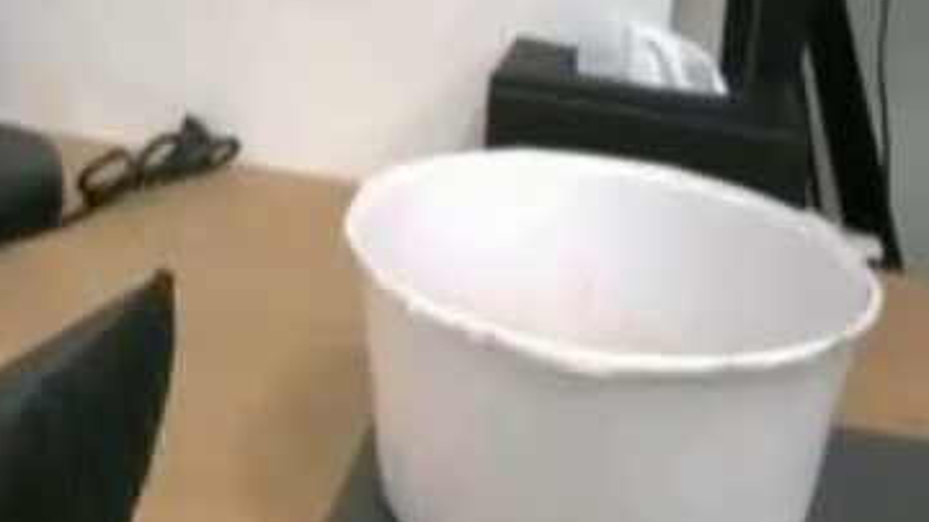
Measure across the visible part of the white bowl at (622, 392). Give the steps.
Physical size ≈ 18.0 cm
Endpoints: (368, 329), (824, 443)
Size in the image = √((824 - 368)² + (443 - 329)²) = 470 px
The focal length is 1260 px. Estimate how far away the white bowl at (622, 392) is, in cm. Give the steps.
Distance = focal length × physical size / size in the image = 1260 × 18.0 / 470 = 48.3 cm
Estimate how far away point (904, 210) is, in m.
3.039
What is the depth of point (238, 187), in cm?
88.6
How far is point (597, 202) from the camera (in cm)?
63.7
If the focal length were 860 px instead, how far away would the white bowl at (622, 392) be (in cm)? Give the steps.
Distance = focal length × physical size / size in the image = 860 × 18.0 / 470 = 32.9 cm
